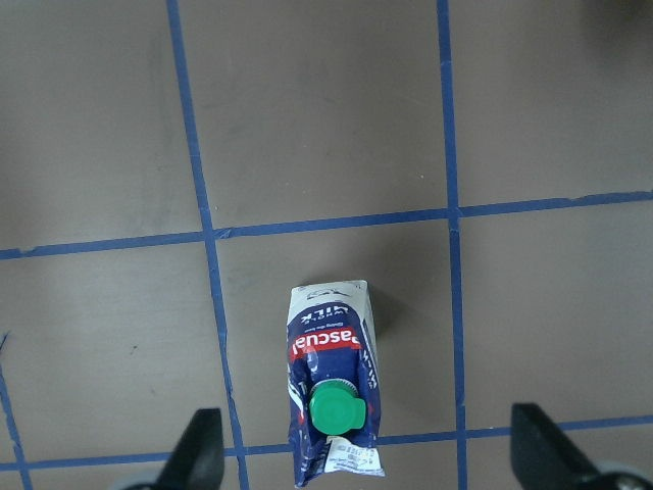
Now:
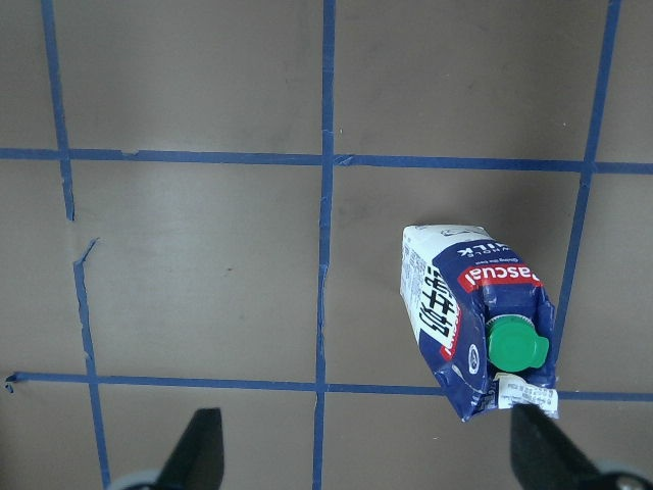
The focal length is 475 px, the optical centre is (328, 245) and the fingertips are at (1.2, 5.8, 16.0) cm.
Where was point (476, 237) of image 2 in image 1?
[328, 299]
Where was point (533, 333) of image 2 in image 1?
[348, 395]
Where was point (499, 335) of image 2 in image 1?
[318, 401]
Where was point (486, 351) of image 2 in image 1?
[308, 418]
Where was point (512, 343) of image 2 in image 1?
[331, 407]
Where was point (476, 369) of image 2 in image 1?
[306, 435]
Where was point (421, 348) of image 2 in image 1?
[289, 412]
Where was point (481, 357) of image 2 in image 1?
[305, 424]
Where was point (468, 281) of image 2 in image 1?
[293, 350]
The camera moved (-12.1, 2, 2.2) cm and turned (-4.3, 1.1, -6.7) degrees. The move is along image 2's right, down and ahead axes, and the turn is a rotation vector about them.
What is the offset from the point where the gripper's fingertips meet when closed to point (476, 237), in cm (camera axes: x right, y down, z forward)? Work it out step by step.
Match in image 1: (328, 299)
Lens distortion: small
Without the rotation = (328, 299) rotated by (4.3, -1.1, 6.7) degrees = (315, 262)
Shift in x = 315 - 476 = -161 px
Pixels from centre = 315 - 328 = -13 px
Depth = (focal length * move right - pixels from centre * move ahead) / shift = (475 * (-12.1) - (-13) * 2.2) / (-161) = (-5747.5 - (-28.6)) / (-161) = -5718.9 / (-161) = 35.5 cm
Right of the camera = (x - centre x) * depth / focal length = (476 - 328) * 35.5 / 475 = 11.1 cm
Down from the camera = (y - centre y) * depth / focal length = (237 - 245) * 35.5 / 475 = -0.6 cm
From the fingertips = (right, down, depth) - fingertips = (11.1, -0.6, 35.5) - (1.2, 5.8, 16.0) = (9.9, -6.4, 19.5) cm
Between the fingers? no
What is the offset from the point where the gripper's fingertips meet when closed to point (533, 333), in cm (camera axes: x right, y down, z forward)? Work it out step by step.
Match in image 1: (348, 395)
Lens distortion: small
Without the rotation = (348, 395) rotated by (4.3, -1.1, 6.7) degrees = (323, 357)
Shift in x = 323 - 533 = -210 px
Pixels from centre = 323 - 328 = -5 px
Depth = (focal length * move right - pixels from centre * move ahead) / shift = (475 * (-12.1) - (-5) * 2.2) / (-210) = (-5747.5 - (-11)) / (-210) = -5736.5 / (-210) = 27.3 cm
Right of the camera = (x - centre x) * depth / focal length = (533 - 328) * 27.3 / 475 = 11.8 cm
Down from the camera = (y - centre y) * depth / focal length = (333 - 245) * 27.3 / 475 = 5.1 cm
From the fingertips = (right, down, depth) - fingertips = (11.8, 5.1, 27.3) - (1.2, 5.8, 16.0) = (10.6, -0.7, 11.3) cm
Between the fingers? no
